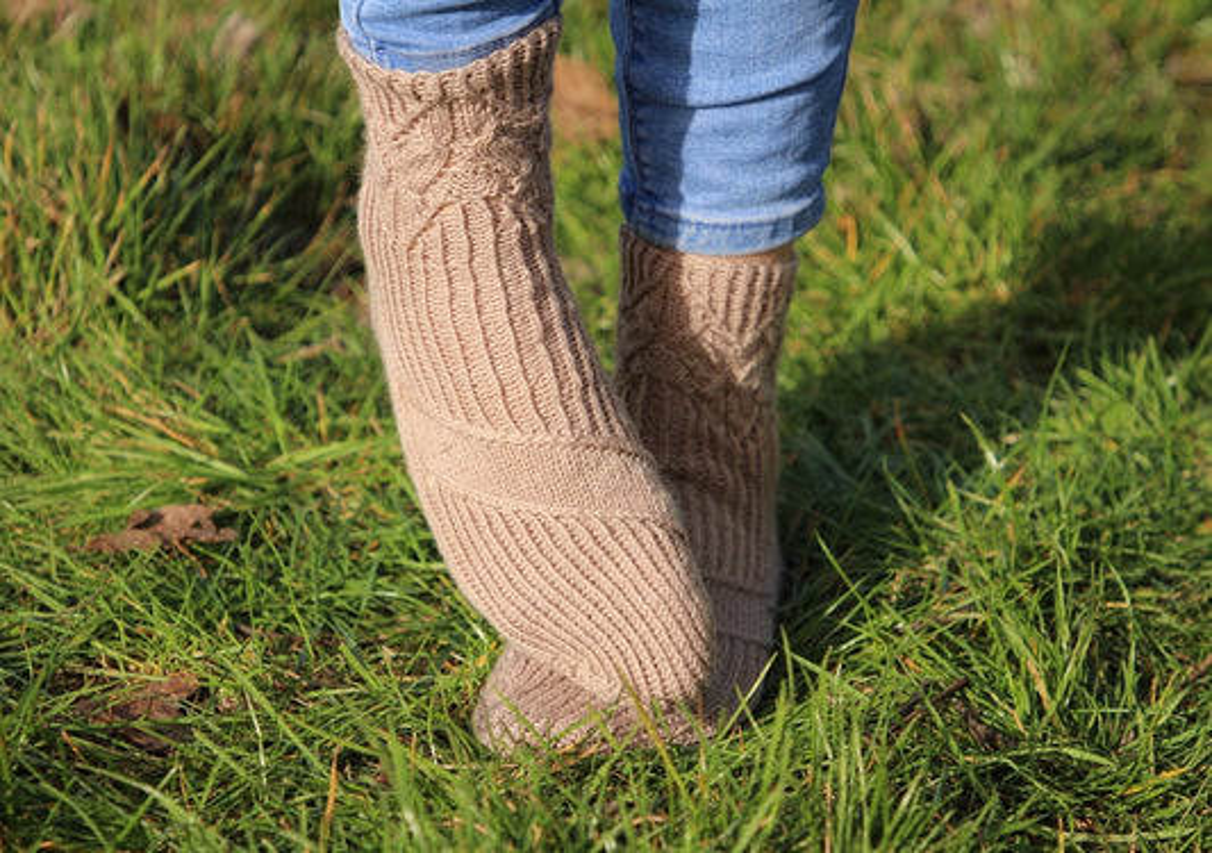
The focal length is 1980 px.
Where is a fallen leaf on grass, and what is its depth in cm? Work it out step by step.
Position in the image: (164, 528)
Edge pixels: (85, 547), (230, 528)
Apparent size = sqrt((230 - 85)^2 + (547 - 528)^2) = 146 px
Real size: about 9.0 cm
Distance = focal length * real size / apparent size = 1980 * 9.0 / 146 = 122.1 cm
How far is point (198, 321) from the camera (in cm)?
139.1
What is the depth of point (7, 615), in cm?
113.0
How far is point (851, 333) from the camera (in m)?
1.479
